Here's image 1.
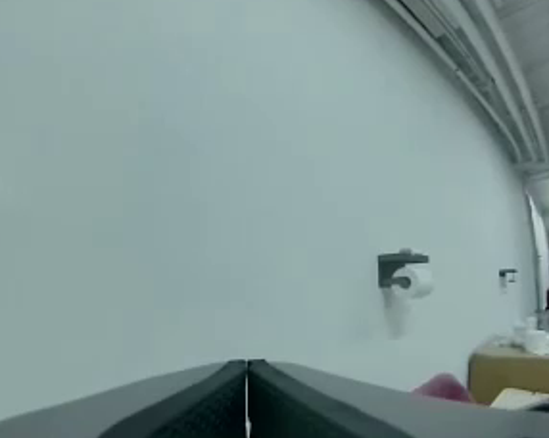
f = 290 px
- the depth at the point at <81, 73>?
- ~43.2 centimeters
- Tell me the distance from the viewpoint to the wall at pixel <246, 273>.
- ~57.7 centimeters
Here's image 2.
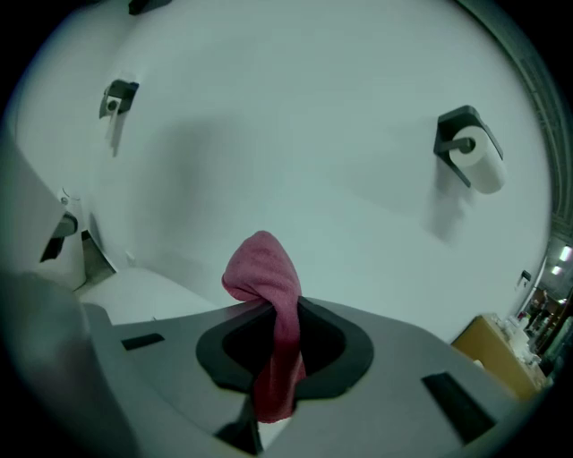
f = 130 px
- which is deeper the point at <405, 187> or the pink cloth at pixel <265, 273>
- the point at <405, 187>
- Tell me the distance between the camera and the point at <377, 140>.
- ~19.5 centimeters
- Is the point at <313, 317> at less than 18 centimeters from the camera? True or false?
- true
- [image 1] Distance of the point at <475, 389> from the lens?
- ~122.7 centimeters
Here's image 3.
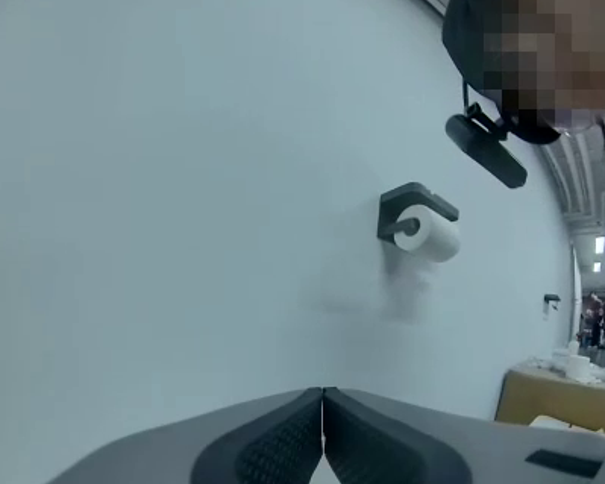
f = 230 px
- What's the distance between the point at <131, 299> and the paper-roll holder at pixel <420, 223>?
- ~48.0 centimeters
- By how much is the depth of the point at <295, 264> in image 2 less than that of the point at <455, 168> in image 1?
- 128.3 centimeters
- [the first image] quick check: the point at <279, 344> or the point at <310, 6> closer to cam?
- the point at <279, 344>
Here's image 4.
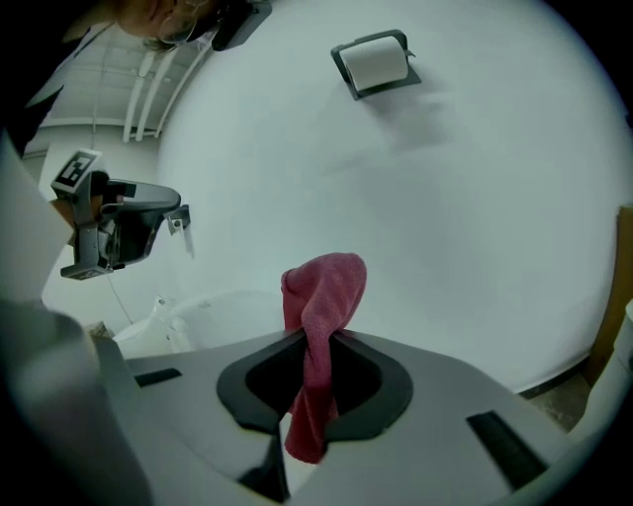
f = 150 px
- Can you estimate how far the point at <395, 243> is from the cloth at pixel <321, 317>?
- ~25.4 centimeters
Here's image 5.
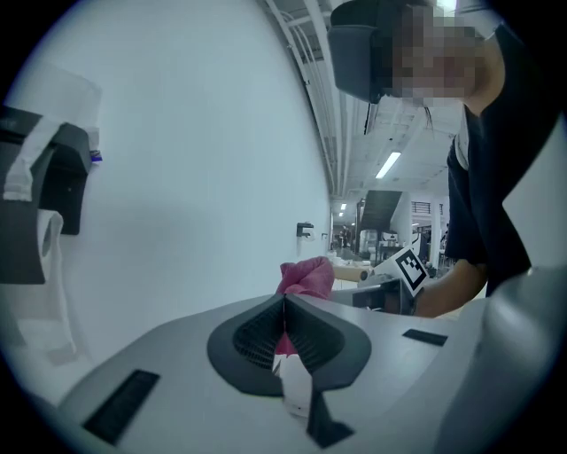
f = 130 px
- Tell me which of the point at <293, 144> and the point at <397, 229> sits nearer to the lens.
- the point at <293, 144>
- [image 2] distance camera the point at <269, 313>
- ~8.2 centimeters
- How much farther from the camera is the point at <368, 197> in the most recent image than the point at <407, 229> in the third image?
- 396.0 centimeters
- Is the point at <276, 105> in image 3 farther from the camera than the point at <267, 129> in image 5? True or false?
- false
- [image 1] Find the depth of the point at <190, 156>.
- ~54.6 centimeters
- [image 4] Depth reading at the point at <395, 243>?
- ~28.7 centimeters
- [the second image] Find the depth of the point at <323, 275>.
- ~28.2 centimeters
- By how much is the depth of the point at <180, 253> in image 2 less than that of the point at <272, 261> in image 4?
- 12.2 centimeters
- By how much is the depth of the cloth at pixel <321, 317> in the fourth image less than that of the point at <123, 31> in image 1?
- 40.0 centimeters
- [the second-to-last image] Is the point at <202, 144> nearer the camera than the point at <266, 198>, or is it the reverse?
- the point at <266, 198>
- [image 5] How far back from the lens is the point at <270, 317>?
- ~8.6 centimeters
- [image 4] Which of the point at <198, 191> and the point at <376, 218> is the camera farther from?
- the point at <198, 191>
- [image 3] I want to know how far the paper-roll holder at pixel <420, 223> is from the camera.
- ~38.9 centimeters
